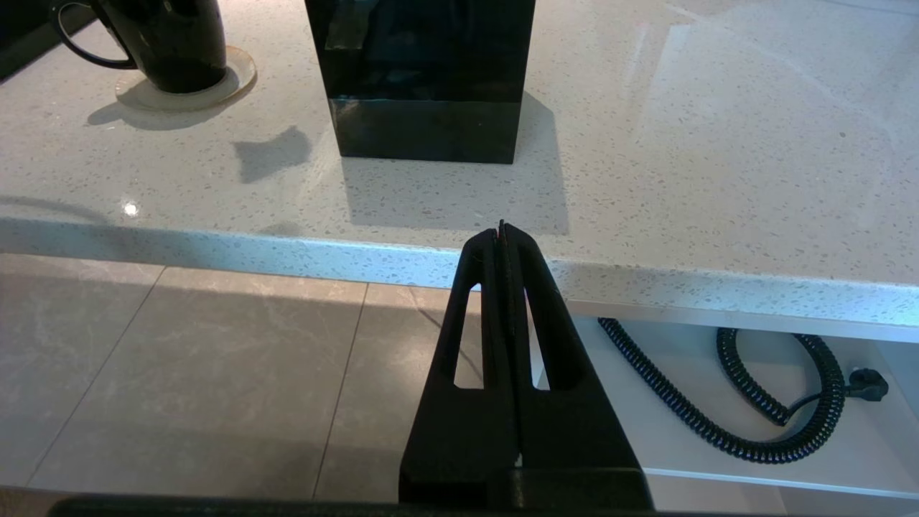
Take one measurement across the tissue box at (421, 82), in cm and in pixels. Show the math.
True span ≈ 12.4 cm
Edge pixels: (323, 82), (524, 82)
Span in pixels = 524 - 323 = 201 px
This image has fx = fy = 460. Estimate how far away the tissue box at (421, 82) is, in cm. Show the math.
Distance from the camera = focal length × true span / span in pixels = 460 × 12.4 / 201 = 28.4 cm
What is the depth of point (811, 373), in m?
0.65
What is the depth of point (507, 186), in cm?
33.0
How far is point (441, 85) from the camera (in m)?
0.28
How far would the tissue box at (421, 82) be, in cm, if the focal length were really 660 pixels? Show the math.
Distance from the camera = focal length × true span / span in pixels = 660 × 12.4 / 201 = 40.7 cm
